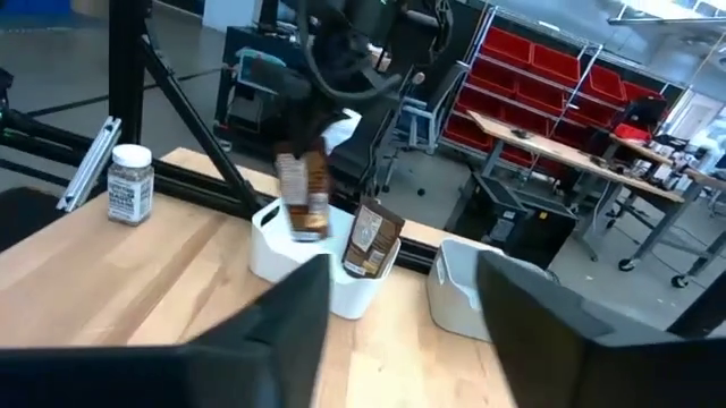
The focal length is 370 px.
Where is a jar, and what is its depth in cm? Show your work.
Position in the image: (129, 170)
Opposite edges: (131, 144), (131, 224)
Apparent size = 224 - 144 = 80 px
Actual size ≈ 11.2 cm
Distance = focal length · actual size / apparent size = 370 · 11.2 / 80 = 51.8 cm
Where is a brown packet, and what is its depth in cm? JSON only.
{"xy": [377, 222], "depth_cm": 54.6}
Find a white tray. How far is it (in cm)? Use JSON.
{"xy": [278, 254], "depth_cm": 46.5}
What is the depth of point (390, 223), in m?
0.53
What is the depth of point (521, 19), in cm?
421.5
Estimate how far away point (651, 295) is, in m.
3.04
